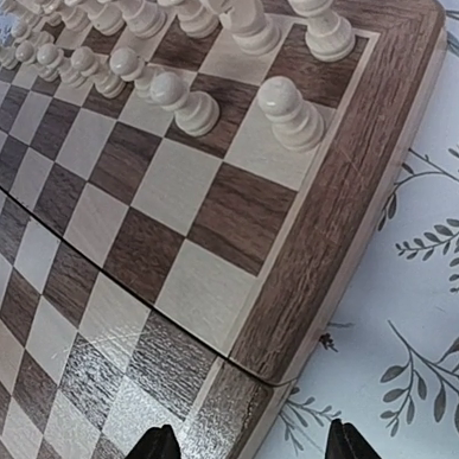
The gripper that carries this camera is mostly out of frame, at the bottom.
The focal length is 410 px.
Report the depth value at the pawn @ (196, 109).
0.135m
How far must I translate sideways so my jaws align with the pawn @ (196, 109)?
Left by 0.017m
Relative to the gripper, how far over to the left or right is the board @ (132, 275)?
Left by 0.043m
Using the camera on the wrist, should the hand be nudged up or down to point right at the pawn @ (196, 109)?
Up
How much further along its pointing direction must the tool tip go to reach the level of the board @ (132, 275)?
0.064m
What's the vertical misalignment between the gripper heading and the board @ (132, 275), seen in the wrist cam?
Up by 0.012m
